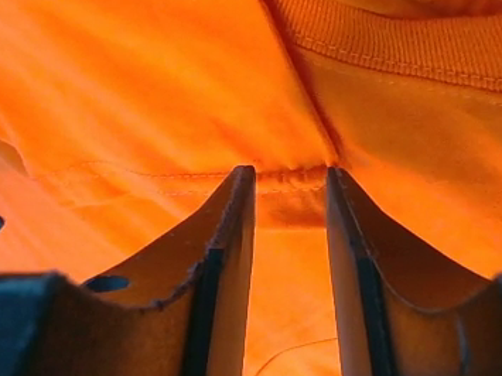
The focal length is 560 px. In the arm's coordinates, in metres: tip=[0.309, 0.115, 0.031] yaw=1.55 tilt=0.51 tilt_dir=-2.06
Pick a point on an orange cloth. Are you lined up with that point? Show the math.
Orange cloth: pixel (99, 10)
Spot straight below the gripper: (312, 148)
Error right in the picture ≈ -0.067 m
Error up in the picture ≈ 0.032 m
Picture right, in the arm's axes = (cos(yaw), sin(yaw)) = (cos(1.55), sin(1.55)) = (0.021, 1.000)
Picture up, in the arm's axes = (-sin(yaw), cos(yaw)) = (-1.000, 0.021)
Move = error right × picture right + error up × picture up = -0.067 × (0.021, 1.000) + 0.032 × (-1.000, 0.021) = (-0.033, -0.066) m
New position = tip + move = (0.309, 0.115) + (-0.033, -0.066) = (0.276, 0.049) m
Length of the move = √((-0.033)² + (-0.066)²) = 0.074 m
Lined up (within 0.02 m)? 0.074 ≥ 0.02, so no
